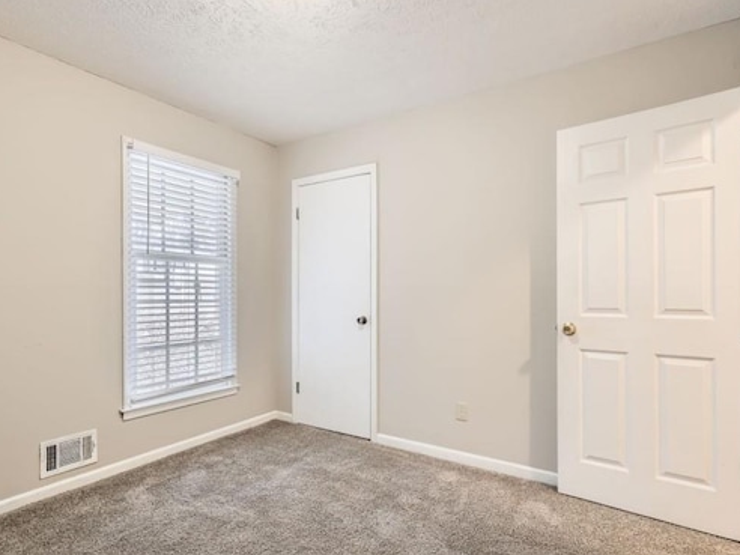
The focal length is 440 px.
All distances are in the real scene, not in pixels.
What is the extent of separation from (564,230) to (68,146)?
2855mm

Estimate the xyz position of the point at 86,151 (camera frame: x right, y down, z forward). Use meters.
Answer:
(-1.69, -0.75, 2.52)

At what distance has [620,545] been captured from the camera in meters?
2.06

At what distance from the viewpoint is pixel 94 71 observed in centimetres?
254

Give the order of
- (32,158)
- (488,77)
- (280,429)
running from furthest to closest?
(280,429)
(488,77)
(32,158)

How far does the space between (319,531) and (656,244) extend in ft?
7.09

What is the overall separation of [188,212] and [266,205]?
2.78ft

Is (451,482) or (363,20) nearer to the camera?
(363,20)

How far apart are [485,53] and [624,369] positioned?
184cm

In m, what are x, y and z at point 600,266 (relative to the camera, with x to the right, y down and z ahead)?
(1.21, -0.05, 2.48)

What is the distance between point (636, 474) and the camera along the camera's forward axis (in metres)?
2.34

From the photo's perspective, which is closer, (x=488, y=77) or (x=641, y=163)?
(x=641, y=163)

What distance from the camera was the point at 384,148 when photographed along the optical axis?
338cm

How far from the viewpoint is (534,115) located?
2.85 m

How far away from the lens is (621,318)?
7.94 feet

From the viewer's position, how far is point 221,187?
342 cm

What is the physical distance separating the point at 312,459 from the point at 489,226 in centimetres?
195

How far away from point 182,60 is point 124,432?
228cm

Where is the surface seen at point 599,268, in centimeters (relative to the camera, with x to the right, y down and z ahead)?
(120, -4, 248)

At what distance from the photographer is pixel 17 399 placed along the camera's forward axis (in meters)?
2.15

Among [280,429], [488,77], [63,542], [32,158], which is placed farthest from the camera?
[280,429]

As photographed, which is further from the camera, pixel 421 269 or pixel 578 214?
pixel 421 269

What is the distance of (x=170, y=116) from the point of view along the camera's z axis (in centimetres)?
304
